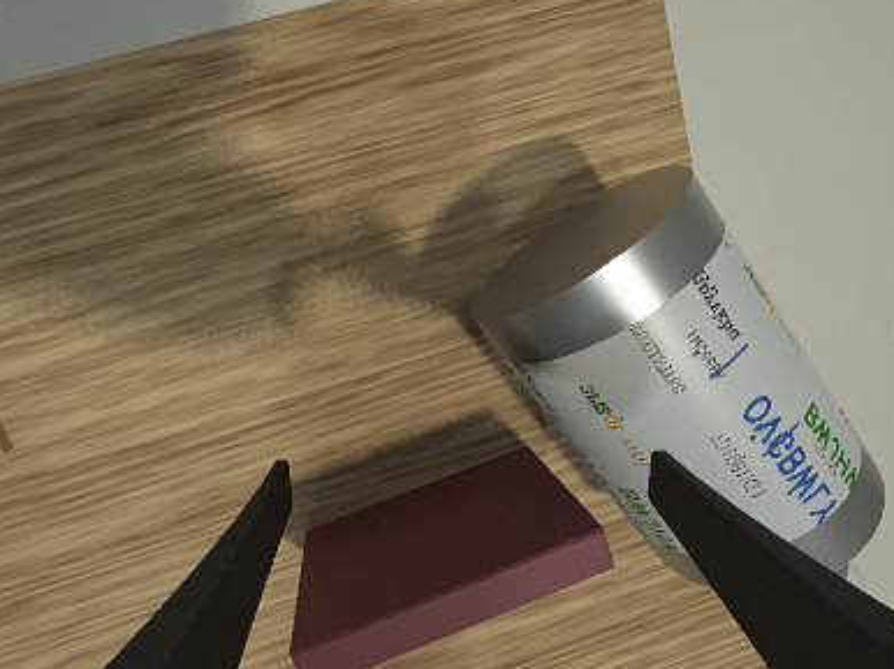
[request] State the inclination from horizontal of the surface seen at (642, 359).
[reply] Approx. 22 deg.
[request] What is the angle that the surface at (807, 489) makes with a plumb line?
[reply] Approx. 89 deg.
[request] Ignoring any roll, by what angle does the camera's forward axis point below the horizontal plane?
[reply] Approx. 75 deg.
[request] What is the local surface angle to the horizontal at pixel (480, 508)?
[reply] Approx. 90 deg.
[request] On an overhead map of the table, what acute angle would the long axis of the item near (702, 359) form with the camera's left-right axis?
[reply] Approx. 52 deg.
